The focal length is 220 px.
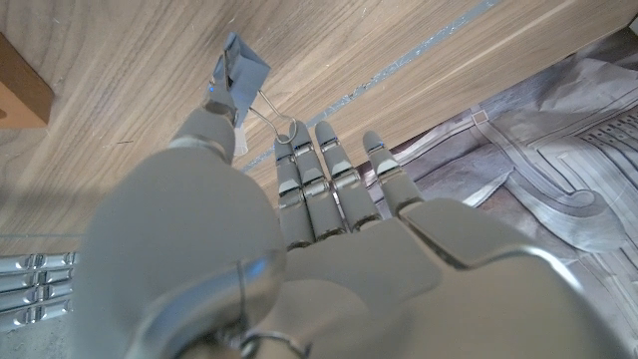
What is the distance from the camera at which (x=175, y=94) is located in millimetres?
256

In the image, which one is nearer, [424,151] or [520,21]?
[520,21]

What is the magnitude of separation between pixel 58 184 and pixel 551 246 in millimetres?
833

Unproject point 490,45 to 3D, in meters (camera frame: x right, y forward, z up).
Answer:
(0.265, 0.332, 0.193)

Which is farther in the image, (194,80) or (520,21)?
(520,21)

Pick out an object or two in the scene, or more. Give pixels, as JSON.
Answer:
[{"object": "clamp", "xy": [240, 74]}]

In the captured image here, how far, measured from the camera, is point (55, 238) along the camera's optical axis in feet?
1.556

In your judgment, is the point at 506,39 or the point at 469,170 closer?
the point at 506,39

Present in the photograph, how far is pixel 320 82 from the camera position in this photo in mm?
301

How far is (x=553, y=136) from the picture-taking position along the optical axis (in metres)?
0.407

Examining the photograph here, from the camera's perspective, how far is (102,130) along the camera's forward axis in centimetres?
27.0

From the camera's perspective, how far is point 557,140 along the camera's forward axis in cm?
39.9

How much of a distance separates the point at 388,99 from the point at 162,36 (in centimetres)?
31.5

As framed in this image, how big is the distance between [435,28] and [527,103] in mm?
348

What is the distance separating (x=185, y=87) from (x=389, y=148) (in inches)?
17.65

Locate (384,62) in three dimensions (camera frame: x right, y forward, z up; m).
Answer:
(0.096, 0.303, 0.154)

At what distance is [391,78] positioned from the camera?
333 mm

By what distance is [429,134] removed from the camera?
0.532 meters
